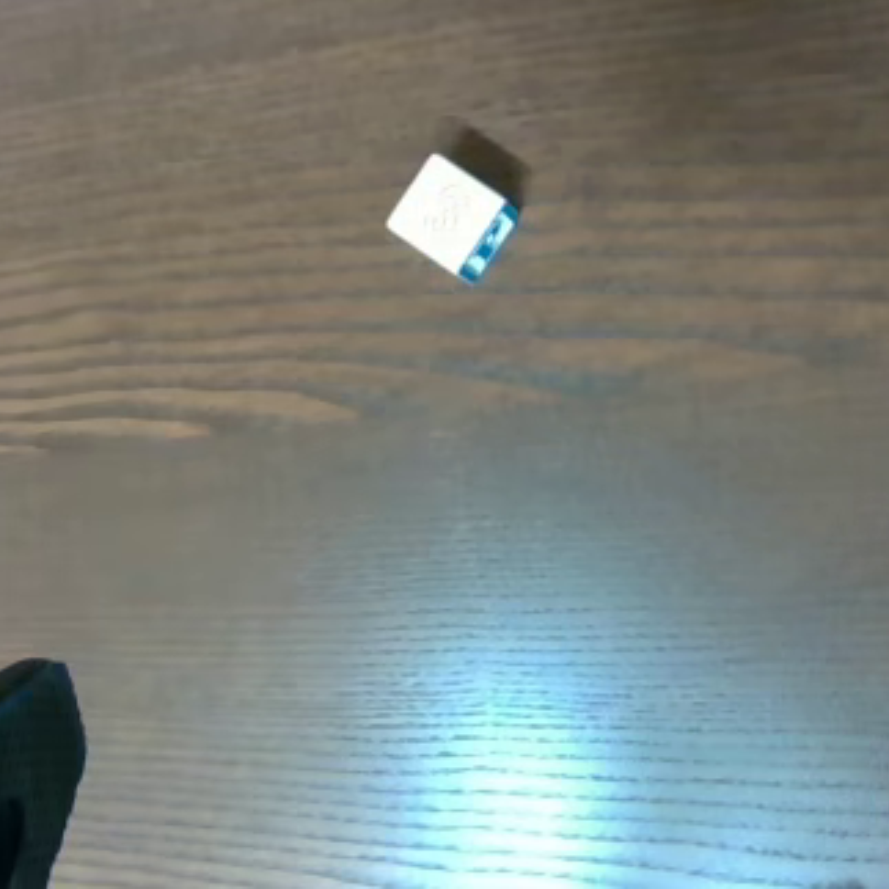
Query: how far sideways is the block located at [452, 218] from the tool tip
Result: 0.9 cm to the left
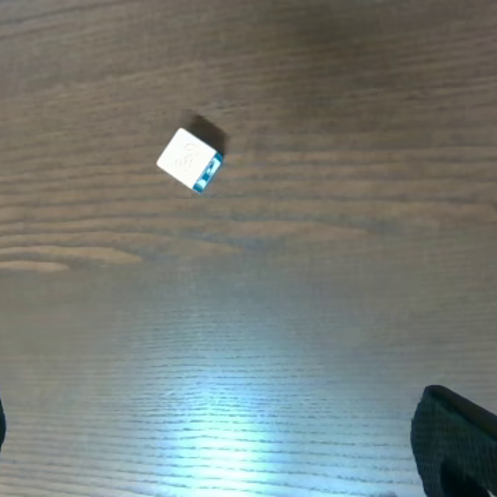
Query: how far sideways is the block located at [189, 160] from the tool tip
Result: 0.9 cm to the left
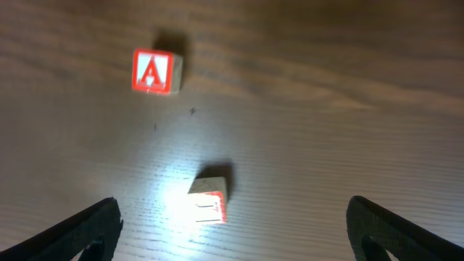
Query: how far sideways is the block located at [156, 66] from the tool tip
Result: 5.4 cm to the left
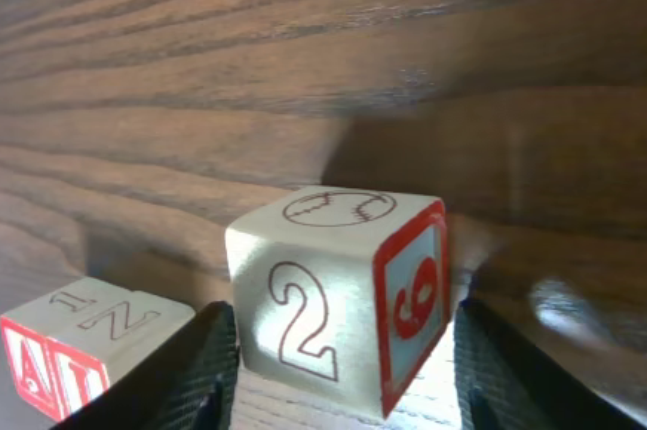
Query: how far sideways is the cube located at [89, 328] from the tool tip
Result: 7.2 cm to the left
